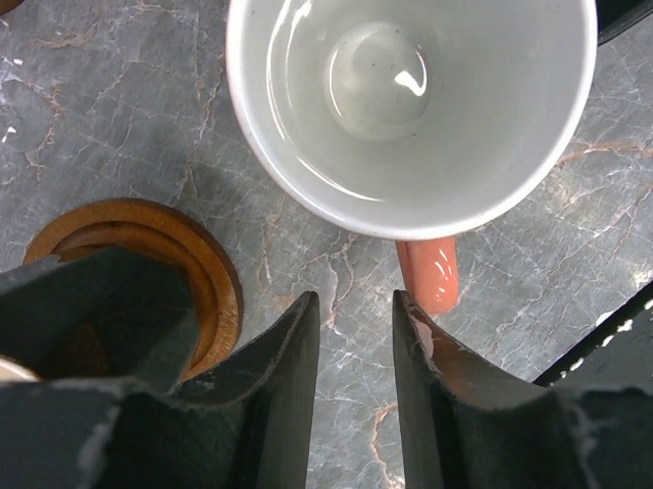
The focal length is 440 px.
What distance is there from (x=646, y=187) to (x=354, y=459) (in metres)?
0.218

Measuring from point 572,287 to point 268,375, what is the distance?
0.199 m

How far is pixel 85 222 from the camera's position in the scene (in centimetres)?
21.8

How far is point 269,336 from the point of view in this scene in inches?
4.09

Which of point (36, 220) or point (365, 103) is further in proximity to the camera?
point (36, 220)

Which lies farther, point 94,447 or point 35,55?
point 35,55

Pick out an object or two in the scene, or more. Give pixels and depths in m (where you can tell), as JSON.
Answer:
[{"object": "brown coaster", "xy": [165, 240], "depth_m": 0.217}, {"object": "white cup", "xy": [410, 102], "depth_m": 0.194}, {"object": "orange handle", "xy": [428, 273]}, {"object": "dark cup", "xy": [53, 316], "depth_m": 0.133}]

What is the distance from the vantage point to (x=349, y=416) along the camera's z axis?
0.253 m

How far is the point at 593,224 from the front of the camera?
0.212 m

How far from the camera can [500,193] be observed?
101 mm

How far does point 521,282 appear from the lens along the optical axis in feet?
0.732

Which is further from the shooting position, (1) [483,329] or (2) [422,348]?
(1) [483,329]

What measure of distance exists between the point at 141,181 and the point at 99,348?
10.4 cm

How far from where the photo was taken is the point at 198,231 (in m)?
0.219

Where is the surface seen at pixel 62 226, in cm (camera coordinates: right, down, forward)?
(-12.5, -0.9, 21.9)

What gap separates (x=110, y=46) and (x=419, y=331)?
190mm

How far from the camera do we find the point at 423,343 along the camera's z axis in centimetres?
9.4

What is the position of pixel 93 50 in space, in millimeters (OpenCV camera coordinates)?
(-104, -87, 205)
